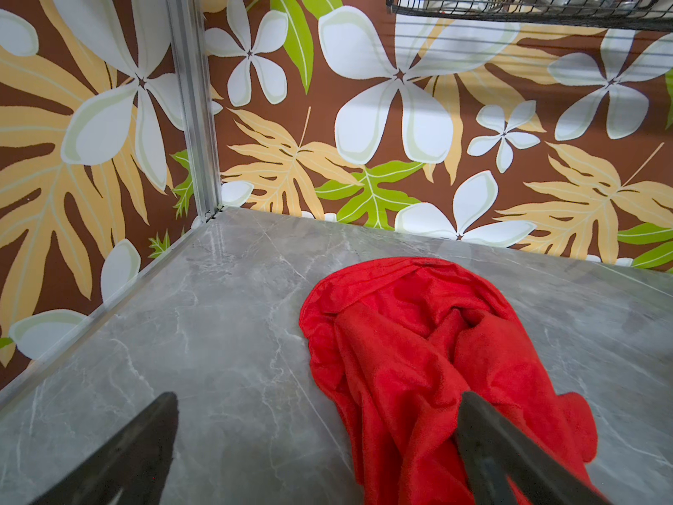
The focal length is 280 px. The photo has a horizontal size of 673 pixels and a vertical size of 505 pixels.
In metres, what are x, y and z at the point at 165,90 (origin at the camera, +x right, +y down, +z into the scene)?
(-0.256, -0.227, 0.404)

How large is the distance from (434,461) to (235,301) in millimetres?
243

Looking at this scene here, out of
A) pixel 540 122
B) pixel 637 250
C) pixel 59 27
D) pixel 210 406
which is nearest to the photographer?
pixel 210 406

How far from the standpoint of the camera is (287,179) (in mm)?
520

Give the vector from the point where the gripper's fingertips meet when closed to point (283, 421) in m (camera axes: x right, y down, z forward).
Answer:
(-0.035, 0.074, 0.126)

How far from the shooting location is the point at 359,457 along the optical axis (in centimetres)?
19.3

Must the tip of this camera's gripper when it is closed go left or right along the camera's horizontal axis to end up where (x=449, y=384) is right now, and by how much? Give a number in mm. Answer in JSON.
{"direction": "right", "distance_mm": 75}

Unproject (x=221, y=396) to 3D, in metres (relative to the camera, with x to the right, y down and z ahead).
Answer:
(-0.097, 0.112, 0.230)

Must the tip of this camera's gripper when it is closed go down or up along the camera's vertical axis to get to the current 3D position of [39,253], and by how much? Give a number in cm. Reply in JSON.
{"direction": "up", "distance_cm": 4.9}

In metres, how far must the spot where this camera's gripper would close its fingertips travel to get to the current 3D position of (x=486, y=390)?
0.130

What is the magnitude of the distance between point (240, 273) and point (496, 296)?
0.921 feet

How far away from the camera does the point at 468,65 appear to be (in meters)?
0.405

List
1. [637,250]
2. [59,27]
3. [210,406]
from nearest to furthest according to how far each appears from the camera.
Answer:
[210,406] → [59,27] → [637,250]

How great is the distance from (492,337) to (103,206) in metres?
0.424

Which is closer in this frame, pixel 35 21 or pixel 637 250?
pixel 35 21

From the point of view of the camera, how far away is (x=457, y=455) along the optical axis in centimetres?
15.8

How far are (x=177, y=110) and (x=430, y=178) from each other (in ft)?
1.404

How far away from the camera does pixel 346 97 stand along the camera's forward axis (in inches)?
17.40

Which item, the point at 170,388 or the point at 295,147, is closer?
the point at 170,388

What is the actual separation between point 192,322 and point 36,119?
228mm

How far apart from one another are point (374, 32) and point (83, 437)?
20.37 inches

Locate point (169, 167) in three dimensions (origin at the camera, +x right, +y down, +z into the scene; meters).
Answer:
(-0.270, -0.128, 0.437)

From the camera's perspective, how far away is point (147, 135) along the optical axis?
1.245ft

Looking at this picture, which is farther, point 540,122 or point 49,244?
point 540,122

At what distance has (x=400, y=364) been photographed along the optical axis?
0.194m

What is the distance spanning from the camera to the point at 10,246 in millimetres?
236

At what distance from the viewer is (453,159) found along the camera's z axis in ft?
1.535
